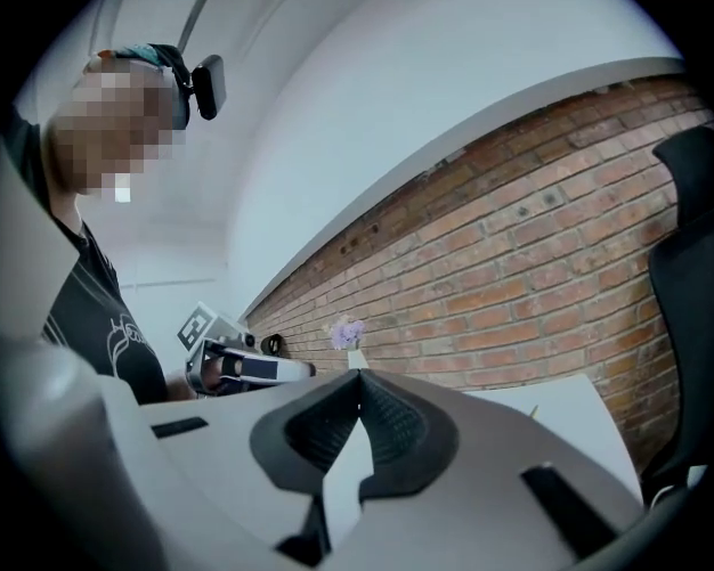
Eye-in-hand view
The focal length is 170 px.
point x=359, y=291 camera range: 73 centimetres
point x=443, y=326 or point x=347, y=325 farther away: point x=347, y=325
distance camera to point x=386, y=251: 63 centimetres
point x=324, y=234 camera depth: 70 centimetres
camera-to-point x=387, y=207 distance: 61 centimetres
